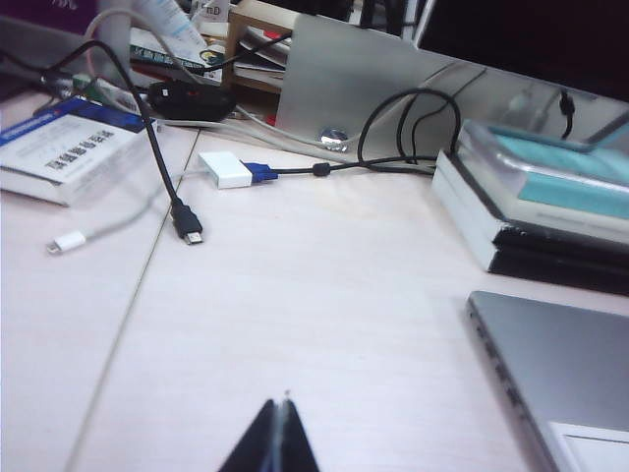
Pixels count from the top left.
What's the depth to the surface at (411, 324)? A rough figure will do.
14 in
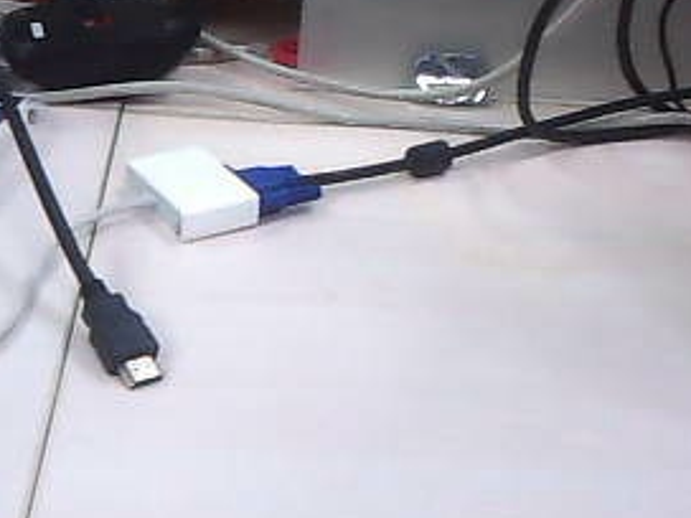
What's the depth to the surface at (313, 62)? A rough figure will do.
26 in
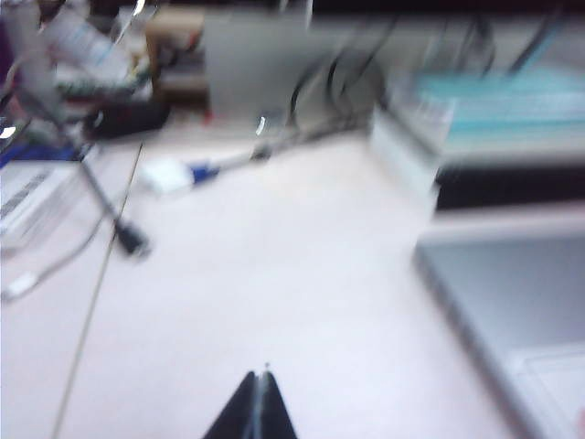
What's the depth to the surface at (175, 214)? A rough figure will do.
17 in
